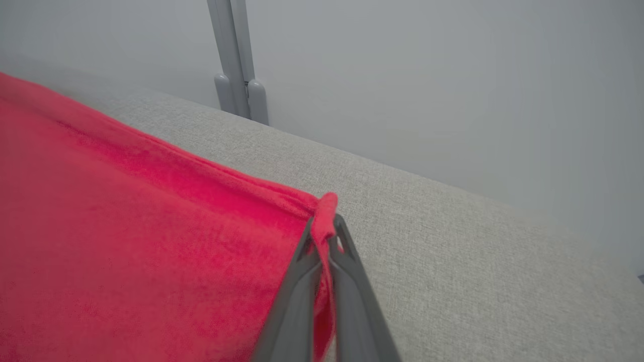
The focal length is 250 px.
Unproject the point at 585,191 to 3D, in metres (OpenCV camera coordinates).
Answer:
(0.446, -0.014, 0.399)

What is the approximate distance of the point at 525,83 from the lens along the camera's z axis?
33.5 cm

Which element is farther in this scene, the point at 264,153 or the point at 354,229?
the point at 264,153

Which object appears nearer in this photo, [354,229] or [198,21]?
[354,229]

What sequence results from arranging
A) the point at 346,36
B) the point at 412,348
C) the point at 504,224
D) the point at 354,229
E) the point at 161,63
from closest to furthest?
the point at 412,348 → the point at 354,229 → the point at 504,224 → the point at 346,36 → the point at 161,63

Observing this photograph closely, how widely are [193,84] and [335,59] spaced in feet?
1.16

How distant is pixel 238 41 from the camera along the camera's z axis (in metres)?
0.47

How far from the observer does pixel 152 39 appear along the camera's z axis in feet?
1.70

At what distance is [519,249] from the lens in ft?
0.61

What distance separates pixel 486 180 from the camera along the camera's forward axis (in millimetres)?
462

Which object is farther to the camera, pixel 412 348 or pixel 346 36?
pixel 346 36

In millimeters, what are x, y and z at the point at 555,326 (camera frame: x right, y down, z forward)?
(150, 81, 151)

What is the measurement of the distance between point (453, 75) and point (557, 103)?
14.8cm

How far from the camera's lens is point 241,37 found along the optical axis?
18.15 inches

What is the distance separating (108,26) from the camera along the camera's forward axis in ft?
1.74

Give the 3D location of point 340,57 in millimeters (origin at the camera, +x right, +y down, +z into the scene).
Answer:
(31, -241, 415)

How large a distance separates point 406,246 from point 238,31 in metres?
0.49

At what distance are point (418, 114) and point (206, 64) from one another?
17.36 inches

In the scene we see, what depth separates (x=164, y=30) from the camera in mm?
491

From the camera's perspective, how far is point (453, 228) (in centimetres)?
19.2

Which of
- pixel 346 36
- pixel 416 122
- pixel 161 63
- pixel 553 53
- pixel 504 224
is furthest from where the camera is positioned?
pixel 161 63

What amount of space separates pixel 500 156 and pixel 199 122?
0.46 m

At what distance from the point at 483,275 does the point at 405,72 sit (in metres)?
0.34
